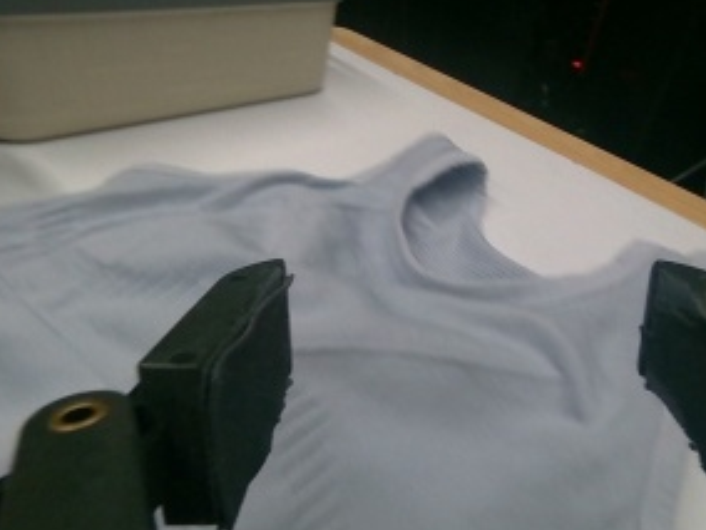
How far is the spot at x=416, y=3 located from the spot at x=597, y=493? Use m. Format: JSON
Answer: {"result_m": 1.511}
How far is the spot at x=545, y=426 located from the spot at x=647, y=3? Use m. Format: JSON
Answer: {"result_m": 1.796}
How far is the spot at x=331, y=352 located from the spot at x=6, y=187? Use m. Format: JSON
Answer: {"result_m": 0.218}
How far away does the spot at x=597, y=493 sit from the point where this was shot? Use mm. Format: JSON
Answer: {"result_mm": 162}
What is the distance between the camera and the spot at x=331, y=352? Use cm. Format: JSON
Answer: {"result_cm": 19.1}
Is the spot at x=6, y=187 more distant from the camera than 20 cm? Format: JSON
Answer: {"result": true}
